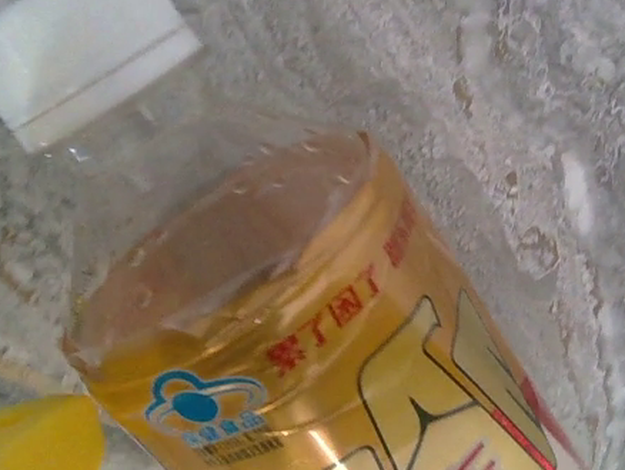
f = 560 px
> Find the distance between point (30,349) and the camera. Use inches.
4.9 inches
> Find which of point (328,439) and point (495,193) lies farther from the camera.
Point (495,193)
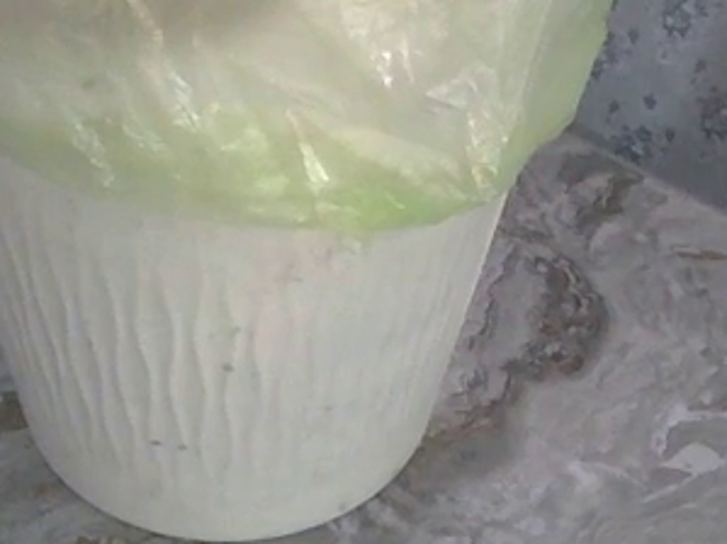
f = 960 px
> Find the distance between point (292,195) and the camera. Use inches.
10.7 inches
> Find which of point (560,338) and point (74,185) lies farther from the camera.
Point (560,338)
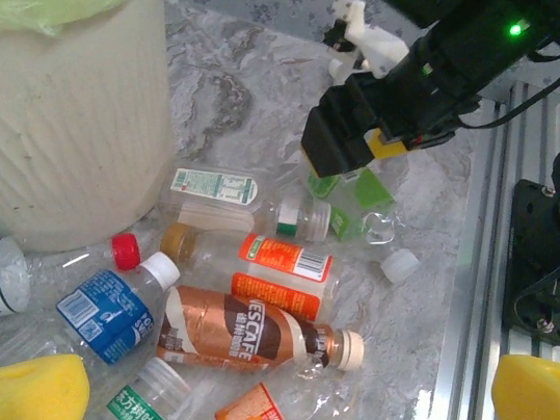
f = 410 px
> Find the distance between point (150,385) and the camera. Use inches.
11.1 inches
> Find which of point (520,165) and point (171,3) lies farther from the camera.
Point (171,3)
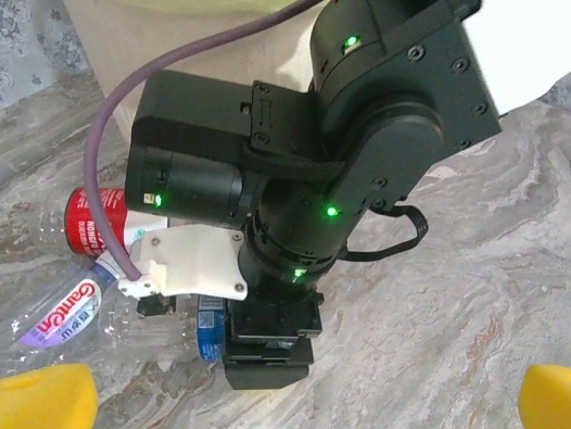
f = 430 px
> Find the distance between point (493,185) and the camera. Use inches.
19.3 inches
> Find which of point (220,142) and point (482,197) lies farther from the camera.
Point (482,197)
